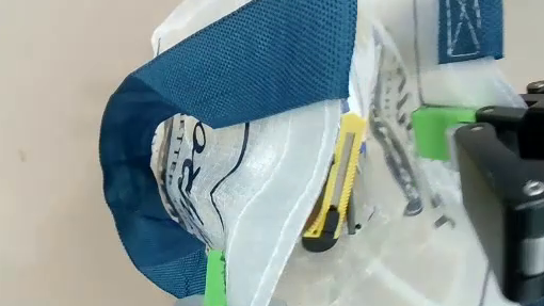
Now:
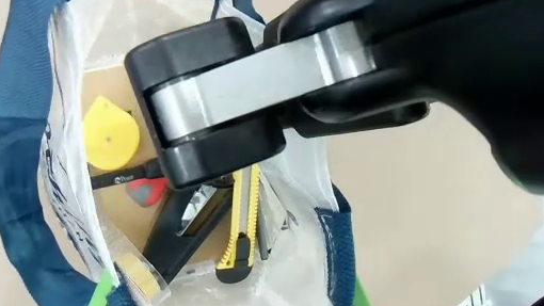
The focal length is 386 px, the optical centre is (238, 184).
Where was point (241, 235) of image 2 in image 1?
[332, 208]
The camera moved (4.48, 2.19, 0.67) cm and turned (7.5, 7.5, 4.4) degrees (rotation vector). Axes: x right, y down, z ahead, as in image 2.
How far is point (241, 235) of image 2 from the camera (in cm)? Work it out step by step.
Same point in image 1: (332, 208)
Lens distortion: small
With the camera's turn undone = (332, 208) rotated by (-7.5, -7.5, -4.4) degrees = (284, 253)
Disparity in x = 284 - 241 = 43 px
Pixels from centre = 284 - 238 = 46 px
Depth = (focal length * move right - pixels from centre * move ahead) / disparity = (386 * 4.48 - 46 * 0.67) / 43 = (1729.28 - 30.82) / 43 = 1698.46 / 43 = 39.5 cm
